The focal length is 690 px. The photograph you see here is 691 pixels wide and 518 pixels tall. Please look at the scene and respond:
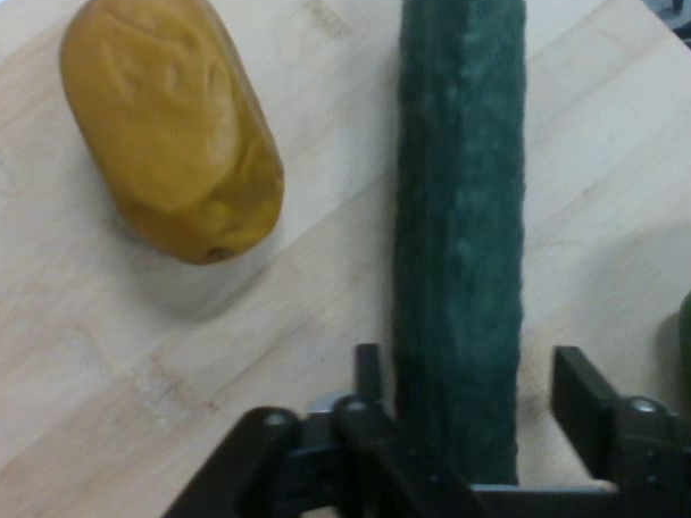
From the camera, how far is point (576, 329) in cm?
22.9

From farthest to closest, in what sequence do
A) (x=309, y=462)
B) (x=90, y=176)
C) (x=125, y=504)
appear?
(x=90, y=176)
(x=125, y=504)
(x=309, y=462)

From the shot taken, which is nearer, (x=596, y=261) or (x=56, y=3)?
(x=596, y=261)

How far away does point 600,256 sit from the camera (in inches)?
9.21

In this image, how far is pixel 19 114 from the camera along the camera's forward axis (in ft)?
0.810

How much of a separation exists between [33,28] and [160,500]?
173 mm

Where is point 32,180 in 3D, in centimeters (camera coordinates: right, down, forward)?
(-10.9, -2.8, 24.2)

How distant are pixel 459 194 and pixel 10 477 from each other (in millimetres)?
168

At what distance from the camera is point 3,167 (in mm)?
243

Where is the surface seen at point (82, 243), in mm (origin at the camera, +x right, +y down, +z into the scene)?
(-90, -5, 238)

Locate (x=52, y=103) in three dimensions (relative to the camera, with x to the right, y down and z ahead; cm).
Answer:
(-10.4, -5.5, 24.8)

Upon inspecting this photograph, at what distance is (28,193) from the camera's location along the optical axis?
0.241 meters

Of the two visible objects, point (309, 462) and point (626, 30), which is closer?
point (309, 462)

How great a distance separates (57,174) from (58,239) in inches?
0.92

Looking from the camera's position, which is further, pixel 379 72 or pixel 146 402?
pixel 379 72

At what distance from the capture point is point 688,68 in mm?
247

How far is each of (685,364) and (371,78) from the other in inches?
5.54

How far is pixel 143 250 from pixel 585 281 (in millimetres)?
151

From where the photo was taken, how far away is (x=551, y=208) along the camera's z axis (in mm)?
238

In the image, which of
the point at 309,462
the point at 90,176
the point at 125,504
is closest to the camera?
the point at 309,462

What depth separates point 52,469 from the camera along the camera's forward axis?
22.3cm

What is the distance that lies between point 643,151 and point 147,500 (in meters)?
0.203

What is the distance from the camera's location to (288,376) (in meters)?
0.228
